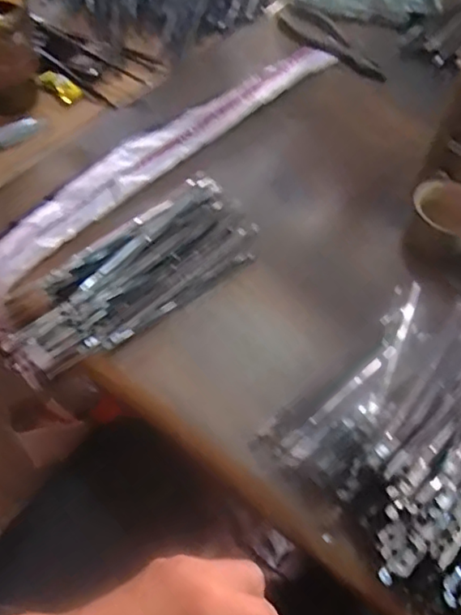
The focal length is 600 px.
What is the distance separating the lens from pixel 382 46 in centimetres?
76.1

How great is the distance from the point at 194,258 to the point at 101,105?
0.26m

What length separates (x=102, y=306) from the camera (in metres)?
0.50

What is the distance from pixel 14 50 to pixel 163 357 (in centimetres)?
35.2

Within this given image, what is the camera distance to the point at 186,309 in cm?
52.9

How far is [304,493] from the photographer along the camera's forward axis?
435 millimetres

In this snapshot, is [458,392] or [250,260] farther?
[250,260]

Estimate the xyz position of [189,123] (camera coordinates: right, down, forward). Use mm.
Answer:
(-44, -195, 665)

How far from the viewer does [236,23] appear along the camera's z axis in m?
0.80

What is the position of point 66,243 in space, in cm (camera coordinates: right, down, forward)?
(-15.1, -5.8, 55.8)

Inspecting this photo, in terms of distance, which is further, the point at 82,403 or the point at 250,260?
the point at 82,403

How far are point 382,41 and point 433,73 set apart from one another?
3.20 inches

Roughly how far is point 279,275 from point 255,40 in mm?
357

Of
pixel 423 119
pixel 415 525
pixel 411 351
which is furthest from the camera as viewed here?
pixel 423 119

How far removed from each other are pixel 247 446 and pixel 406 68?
51.8cm

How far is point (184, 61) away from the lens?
730mm

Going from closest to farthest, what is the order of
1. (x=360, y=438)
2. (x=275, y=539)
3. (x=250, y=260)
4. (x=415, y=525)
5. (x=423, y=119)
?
1. (x=415, y=525)
2. (x=360, y=438)
3. (x=250, y=260)
4. (x=423, y=119)
5. (x=275, y=539)

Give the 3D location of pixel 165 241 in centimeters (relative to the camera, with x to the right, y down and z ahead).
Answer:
(-5.9, -5.9, 54.9)

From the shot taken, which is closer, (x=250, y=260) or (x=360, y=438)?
(x=360, y=438)

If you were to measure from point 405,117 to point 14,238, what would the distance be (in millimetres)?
432

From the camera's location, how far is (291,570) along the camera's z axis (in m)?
0.88

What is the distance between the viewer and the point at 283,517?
0.44m

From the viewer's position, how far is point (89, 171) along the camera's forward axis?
60.4cm
